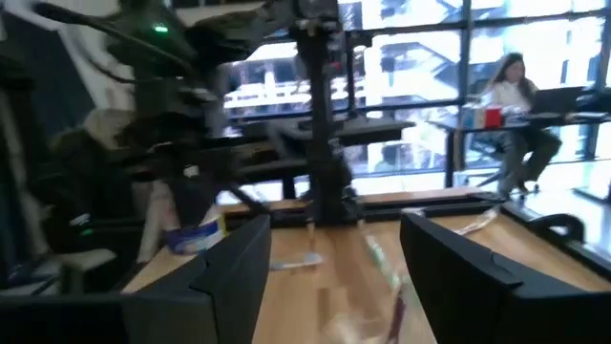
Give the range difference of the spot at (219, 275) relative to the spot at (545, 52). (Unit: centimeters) -331.2 centimetres
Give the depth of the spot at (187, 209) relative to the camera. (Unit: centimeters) 30.9 centimetres
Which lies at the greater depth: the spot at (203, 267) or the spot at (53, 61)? The spot at (53, 61)
